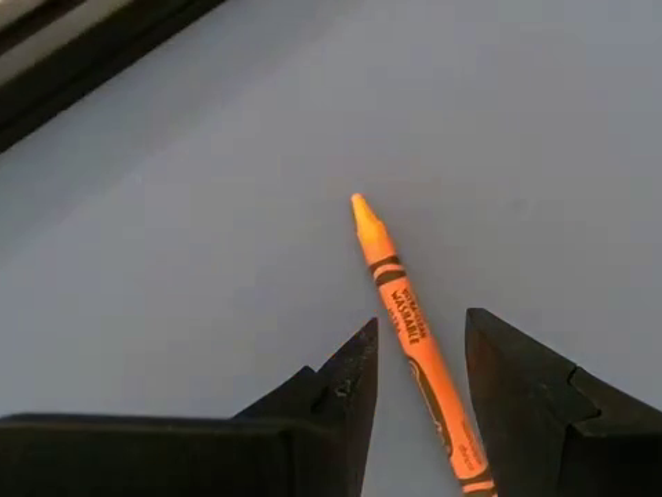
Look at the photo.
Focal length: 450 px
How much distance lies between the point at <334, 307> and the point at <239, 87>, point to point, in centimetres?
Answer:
7.1 cm
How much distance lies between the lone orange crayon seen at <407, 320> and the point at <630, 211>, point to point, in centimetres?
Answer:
7.5 cm
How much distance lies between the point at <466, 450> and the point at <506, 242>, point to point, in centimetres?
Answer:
5.8 cm
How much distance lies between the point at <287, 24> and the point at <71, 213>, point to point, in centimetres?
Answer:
8.4 cm
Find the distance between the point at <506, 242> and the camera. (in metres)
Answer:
0.125 m
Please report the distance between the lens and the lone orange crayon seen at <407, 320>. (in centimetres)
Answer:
11.7 cm
